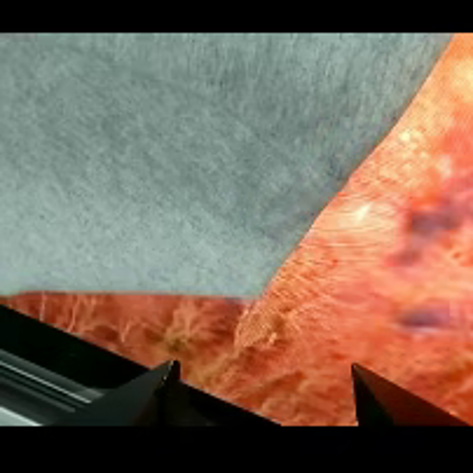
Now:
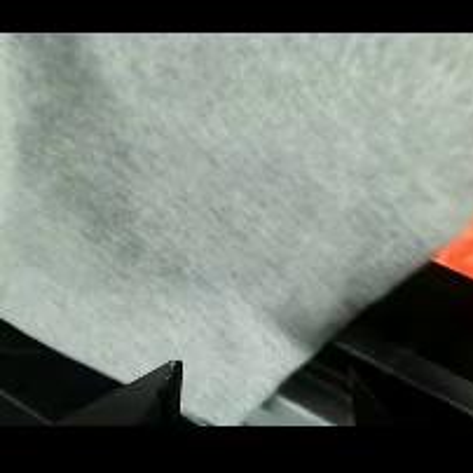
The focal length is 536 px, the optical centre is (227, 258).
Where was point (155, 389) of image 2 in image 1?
on the gripper
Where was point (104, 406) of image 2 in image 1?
on the gripper
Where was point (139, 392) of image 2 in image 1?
on the gripper
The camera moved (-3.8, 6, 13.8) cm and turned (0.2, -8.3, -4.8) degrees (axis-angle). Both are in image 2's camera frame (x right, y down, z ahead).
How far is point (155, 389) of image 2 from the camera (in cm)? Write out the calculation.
Same point in image 1: it moves with the camera, so can't triangulate
Depth by eye ~ 16.4 cm
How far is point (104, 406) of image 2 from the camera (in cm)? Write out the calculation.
Same point in image 1: it moves with the camera, so can't triangulate
Depth by eye ~ 14.7 cm
